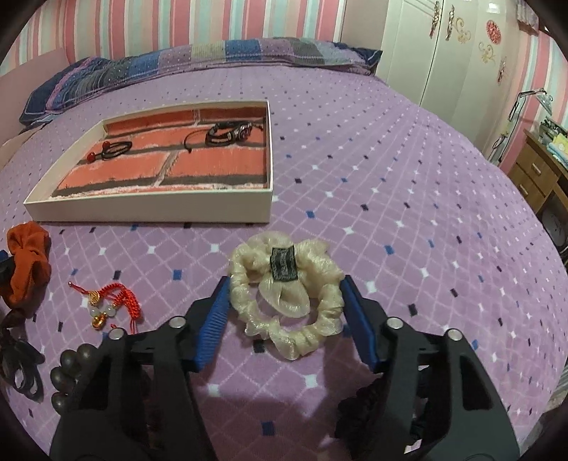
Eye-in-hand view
The cream scrunchie is approximately 5.8 cm in width.
By my estimate, the cream scrunchie is 11.5 cm from the camera.
